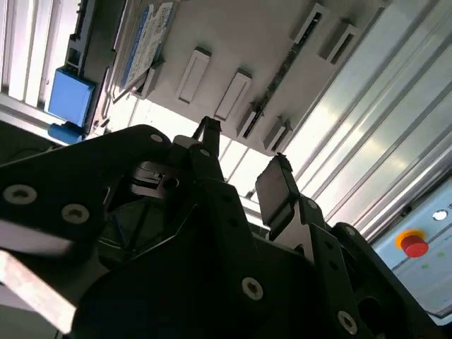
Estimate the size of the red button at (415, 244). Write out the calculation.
Real size ≈ 2.7 cm
Endpoints: (406, 254), (421, 239)
Size in the image = sqrt((421 - 406)^2 + (254 - 239)^2) = 21 px
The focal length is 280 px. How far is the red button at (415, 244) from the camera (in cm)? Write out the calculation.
Depth = focal length * real size / size in the image = 280 * 2.7 / 21 = 36.0 cm
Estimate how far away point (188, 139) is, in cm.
12.6
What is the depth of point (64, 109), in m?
0.157
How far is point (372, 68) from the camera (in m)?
0.292
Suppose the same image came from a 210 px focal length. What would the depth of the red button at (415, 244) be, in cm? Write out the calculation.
Depth = focal length * real size / size in the image = 210 * 2.7 / 21 = 27.0 cm
